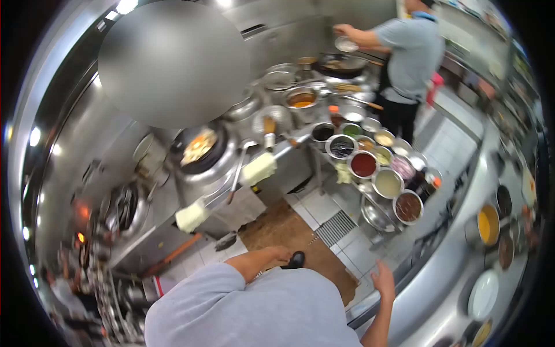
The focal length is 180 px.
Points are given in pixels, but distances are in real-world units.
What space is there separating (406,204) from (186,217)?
3.963 ft

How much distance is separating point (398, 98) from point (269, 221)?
156.3cm

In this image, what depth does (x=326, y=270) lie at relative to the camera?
1300 millimetres

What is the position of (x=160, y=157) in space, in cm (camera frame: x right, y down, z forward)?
(-109.2, -15.1, 135.1)

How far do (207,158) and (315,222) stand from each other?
109.5 cm

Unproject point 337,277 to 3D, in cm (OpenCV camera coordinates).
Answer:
(48.0, 86.8, 124.1)

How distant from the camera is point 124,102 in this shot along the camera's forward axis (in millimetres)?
1160

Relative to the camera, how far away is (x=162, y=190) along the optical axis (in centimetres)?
120.6

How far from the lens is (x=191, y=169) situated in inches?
43.17

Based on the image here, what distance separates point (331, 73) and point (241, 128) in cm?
97.8

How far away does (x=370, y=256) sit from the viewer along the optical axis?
1.28 meters

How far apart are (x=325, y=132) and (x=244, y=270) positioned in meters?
0.95

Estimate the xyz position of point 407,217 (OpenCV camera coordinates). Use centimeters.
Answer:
(56.2, 19.1, 61.7)

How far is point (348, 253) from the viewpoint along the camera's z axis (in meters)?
1.36

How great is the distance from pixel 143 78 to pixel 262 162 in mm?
1611

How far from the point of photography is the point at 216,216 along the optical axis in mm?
1043

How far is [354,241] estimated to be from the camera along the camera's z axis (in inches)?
53.83

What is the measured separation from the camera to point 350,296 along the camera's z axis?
3.764 feet
